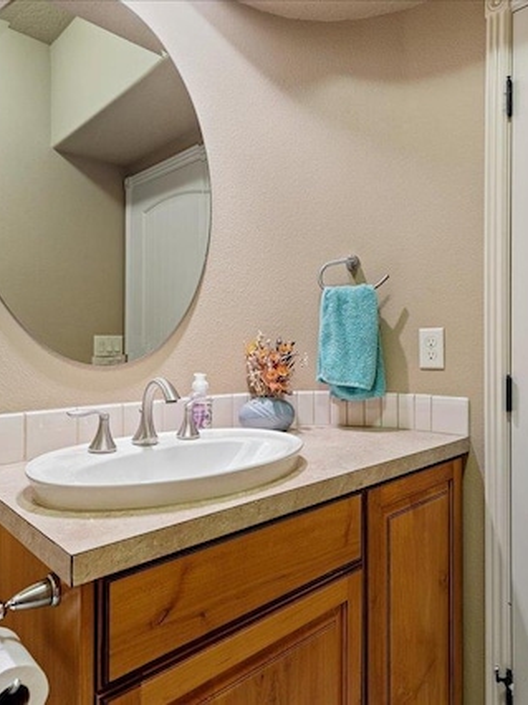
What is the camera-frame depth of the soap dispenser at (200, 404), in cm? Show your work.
Edge pixels: (198, 372), (205, 428)
Actual size across the view ≈ 14.9 cm
Apparent size = √((205 − 198)² + (428 − 372)²) = 56 px
Focal length ≈ 500 px
Distance from the camera = focal length × actual size ÷ apparent size = 500 × 14.9 ÷ 56 = 133.0 cm
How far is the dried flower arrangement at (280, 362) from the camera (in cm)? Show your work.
Edge pixels: (277, 338), (277, 399)
Actual size across the view ≈ 17.8 cm
Apparent size = 399 − 338 = 61 px
Distance from the camera = focal length × actual size ÷ apparent size = 500 × 17.8 ÷ 61 = 145.9 cm
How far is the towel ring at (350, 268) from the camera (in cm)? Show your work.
Edge pixels: (317, 274), (389, 275)
Actual size across the view ≈ 23.5 cm
Apparent size = √((389 − 317)² + (275 − 274)²) = 72 px
Distance from the camera = focal length × actual size ÷ apparent size = 500 × 23.5 ÷ 72 = 163.2 cm
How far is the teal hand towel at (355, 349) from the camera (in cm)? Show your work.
Edge pixels: (345, 284), (352, 401)
Actual size across the view ≈ 35.3 cm
Apparent size = √((352 − 345)² + (401 − 284)²) = 117 px
Distance from the camera = focal length × actual size ÷ apparent size = 500 × 35.3 ÷ 117 = 150.9 cm
